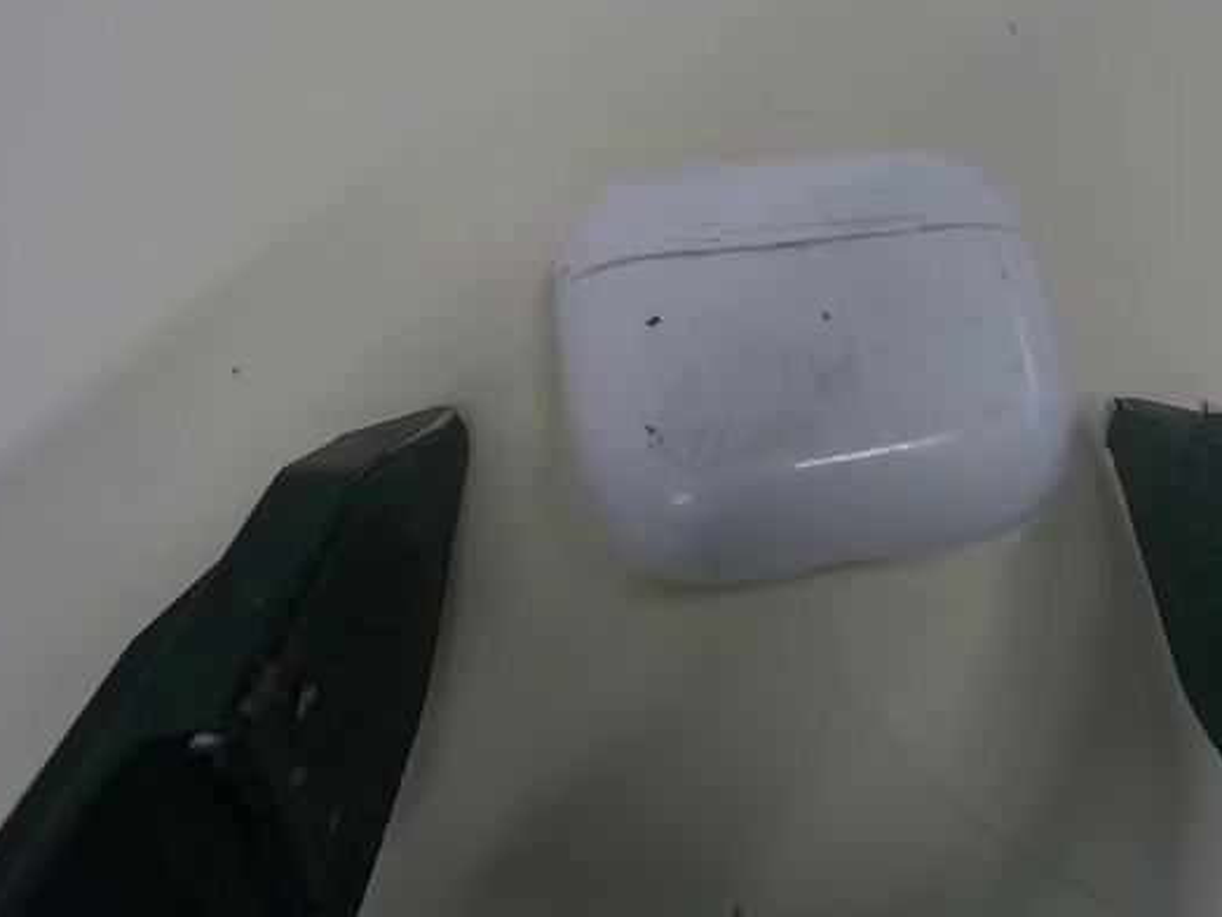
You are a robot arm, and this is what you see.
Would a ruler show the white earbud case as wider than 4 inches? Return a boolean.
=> False
